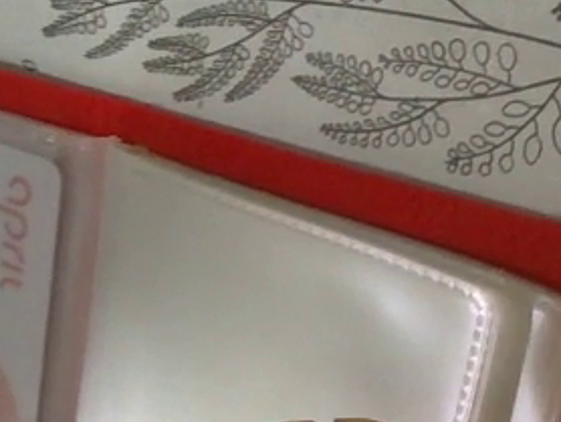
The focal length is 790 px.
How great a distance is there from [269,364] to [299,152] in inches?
1.17

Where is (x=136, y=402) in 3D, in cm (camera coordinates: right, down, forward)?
(-2.2, 3.0, 12.6)

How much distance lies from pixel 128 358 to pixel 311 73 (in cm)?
5.3

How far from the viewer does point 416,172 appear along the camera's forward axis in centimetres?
10.2

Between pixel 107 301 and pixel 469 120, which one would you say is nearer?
pixel 469 120

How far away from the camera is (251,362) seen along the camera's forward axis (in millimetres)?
113

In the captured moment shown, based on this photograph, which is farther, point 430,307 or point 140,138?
point 140,138

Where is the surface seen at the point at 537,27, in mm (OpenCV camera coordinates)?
(31, -22, 91)

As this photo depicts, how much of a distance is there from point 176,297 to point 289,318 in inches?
0.77

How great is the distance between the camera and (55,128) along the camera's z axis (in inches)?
5.05

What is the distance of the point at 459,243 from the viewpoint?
0.321ft

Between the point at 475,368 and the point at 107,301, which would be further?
the point at 107,301

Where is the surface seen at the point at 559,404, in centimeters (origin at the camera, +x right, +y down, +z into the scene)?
(3.2, 2.2, 9.1)

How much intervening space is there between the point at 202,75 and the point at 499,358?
5.8 centimetres

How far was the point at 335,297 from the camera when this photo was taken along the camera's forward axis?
4.08 inches

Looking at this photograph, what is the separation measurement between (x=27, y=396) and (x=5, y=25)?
6.3 centimetres

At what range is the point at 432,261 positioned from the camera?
97mm

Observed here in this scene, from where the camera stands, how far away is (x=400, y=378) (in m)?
0.100

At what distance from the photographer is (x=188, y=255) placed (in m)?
0.116

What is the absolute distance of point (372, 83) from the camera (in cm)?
10.3
